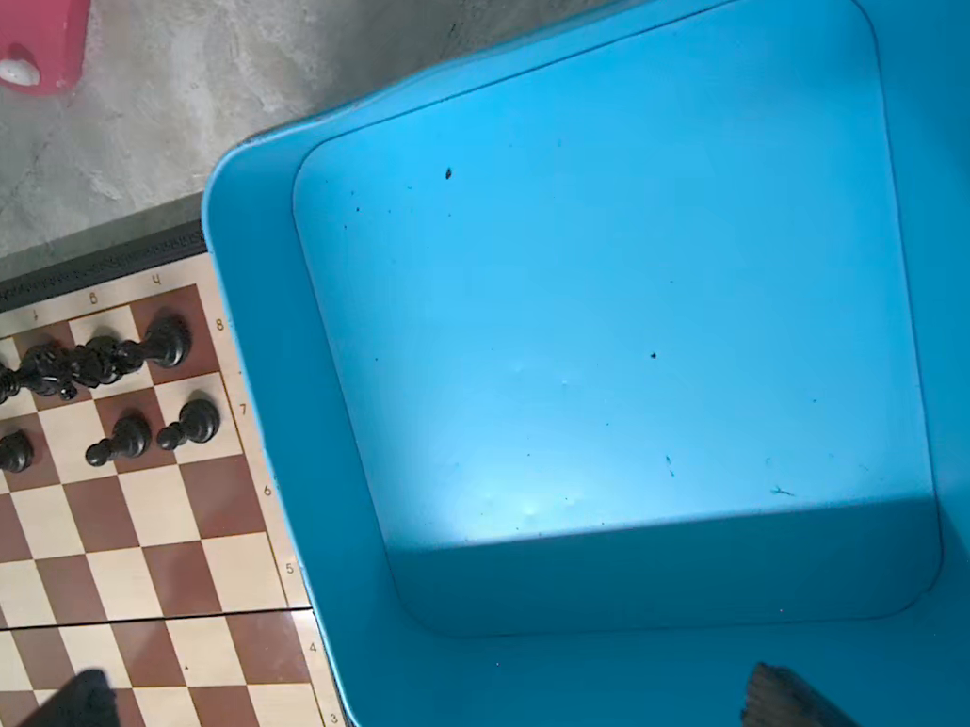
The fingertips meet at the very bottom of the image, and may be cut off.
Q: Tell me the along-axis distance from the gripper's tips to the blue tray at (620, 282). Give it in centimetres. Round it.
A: 13 centimetres
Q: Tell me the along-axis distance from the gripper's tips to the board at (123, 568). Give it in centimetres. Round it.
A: 14 centimetres
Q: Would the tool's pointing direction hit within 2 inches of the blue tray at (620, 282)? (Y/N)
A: N
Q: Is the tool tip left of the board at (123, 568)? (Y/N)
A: N
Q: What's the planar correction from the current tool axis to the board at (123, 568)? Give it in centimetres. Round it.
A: 13 centimetres left, 12 centimetres down
